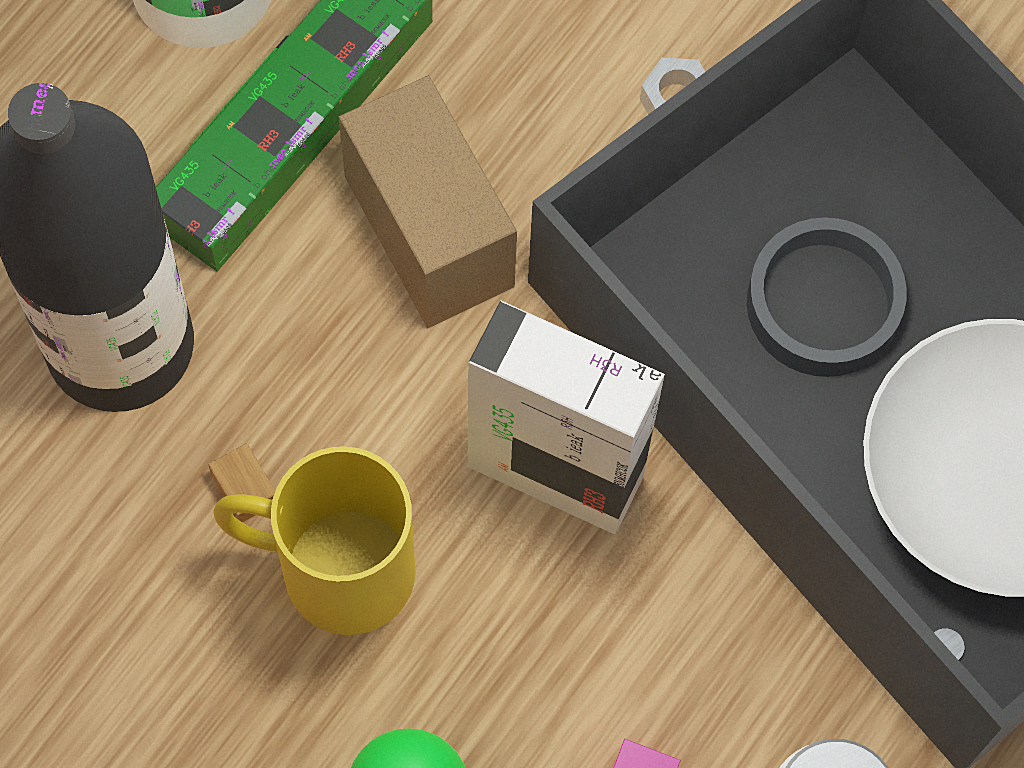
Operator: Looking at this photo, what's the depth of the box seen at (428, 201) (meters)? Reply in plain English.
Robot: The depth is 1.50 m.
Operator: Tell me the distance from the viewpoint to the bottle seen at (90, 251). Give it in meters. Reply in plain English.
Robot: The depth is 1.33 m.
Operator: Give me the depth of the mug seen at (336, 536). Give it in meters. Reply in plain English.
Robot: That's 1.52 m.
